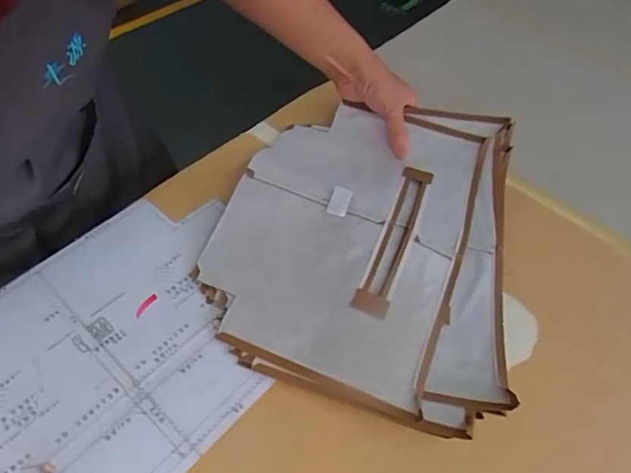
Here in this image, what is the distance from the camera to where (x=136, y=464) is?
366 millimetres

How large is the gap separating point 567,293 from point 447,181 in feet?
0.678

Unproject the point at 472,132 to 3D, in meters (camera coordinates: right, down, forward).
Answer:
(0.179, -0.120, 0.567)

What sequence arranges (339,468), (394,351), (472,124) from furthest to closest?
(472,124) > (394,351) > (339,468)

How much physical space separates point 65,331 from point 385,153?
38.7 cm

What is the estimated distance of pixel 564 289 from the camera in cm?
60.0

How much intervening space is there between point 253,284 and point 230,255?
0.039m

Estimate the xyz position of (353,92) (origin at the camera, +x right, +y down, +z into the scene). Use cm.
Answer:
(4.3, -16.6, 56.1)

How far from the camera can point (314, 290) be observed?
1.471 feet

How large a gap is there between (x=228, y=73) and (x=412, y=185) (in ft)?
0.960

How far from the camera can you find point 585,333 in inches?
22.97

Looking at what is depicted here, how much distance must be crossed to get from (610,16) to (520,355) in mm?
798

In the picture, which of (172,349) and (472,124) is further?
(472,124)

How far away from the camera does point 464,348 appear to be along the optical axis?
443mm

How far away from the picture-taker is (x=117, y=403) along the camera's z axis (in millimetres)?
390

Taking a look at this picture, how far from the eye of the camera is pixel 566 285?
0.596 metres

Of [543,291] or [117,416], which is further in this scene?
[543,291]

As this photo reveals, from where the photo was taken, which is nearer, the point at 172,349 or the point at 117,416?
the point at 117,416

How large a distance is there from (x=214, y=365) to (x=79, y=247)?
0.191 m

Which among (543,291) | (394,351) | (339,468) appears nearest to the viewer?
(339,468)

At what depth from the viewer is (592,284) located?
0.567m

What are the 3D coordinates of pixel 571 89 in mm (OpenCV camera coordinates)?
(477, -275, 937)

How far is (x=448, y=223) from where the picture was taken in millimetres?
506
